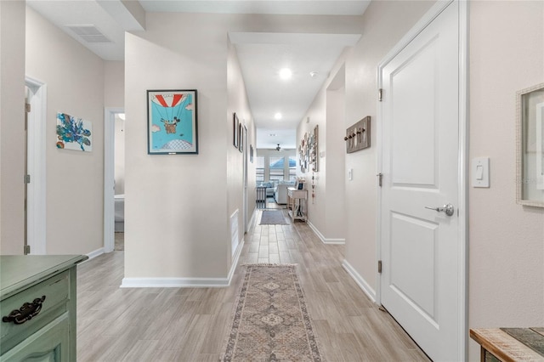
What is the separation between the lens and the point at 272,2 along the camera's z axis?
2291mm

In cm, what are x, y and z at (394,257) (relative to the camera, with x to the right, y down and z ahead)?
(90, 57, 186)

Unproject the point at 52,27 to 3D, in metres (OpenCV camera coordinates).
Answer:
(-2.41, -1.68, 2.77)

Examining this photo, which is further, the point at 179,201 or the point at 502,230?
the point at 179,201

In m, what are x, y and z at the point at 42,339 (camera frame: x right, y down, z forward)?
(-0.70, 0.49, 0.78)

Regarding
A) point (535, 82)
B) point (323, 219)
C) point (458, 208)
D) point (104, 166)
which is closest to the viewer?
point (535, 82)

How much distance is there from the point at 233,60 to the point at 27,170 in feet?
8.11

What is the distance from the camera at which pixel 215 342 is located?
1618 millimetres

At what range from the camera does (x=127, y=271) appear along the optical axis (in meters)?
2.45

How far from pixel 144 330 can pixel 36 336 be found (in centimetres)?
116

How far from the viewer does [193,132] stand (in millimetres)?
2408

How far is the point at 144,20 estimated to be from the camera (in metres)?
2.40

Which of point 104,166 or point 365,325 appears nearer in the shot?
point 365,325

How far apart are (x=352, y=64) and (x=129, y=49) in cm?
228

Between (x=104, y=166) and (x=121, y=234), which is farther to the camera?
(x=121, y=234)

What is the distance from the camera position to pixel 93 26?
2.79 m

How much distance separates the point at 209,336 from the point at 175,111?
191 cm

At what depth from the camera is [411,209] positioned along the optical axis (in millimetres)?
1641

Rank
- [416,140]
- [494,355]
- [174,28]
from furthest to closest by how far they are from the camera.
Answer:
[174,28]
[416,140]
[494,355]

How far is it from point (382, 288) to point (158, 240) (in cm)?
205

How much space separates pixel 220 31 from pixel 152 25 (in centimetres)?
65

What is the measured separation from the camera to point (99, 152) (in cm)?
350

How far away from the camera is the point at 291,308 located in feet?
6.62
